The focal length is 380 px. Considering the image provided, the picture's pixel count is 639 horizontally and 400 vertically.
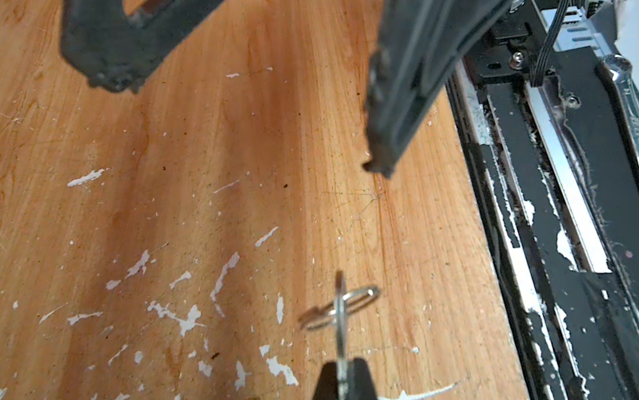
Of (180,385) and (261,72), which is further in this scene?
(261,72)

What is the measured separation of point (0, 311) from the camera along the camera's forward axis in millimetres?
274

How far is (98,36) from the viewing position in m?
0.079

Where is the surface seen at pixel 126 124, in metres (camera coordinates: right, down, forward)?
(-0.164, -0.062, 0.328)

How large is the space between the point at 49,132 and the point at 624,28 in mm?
501

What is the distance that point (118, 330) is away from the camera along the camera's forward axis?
0.258m

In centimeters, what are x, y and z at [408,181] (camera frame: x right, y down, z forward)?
(6.5, -1.4, 26.9)

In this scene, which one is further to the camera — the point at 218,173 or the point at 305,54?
the point at 305,54

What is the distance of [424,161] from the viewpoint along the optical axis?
0.898 ft

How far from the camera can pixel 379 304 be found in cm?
24.0

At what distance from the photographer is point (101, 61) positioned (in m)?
0.081

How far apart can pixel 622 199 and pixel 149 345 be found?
32.0cm

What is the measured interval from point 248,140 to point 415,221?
5.63 inches

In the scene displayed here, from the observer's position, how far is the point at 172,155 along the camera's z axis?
12.09 inches

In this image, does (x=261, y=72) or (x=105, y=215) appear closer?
(x=105, y=215)

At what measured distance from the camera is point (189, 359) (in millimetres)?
244

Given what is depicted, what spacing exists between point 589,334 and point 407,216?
122 millimetres
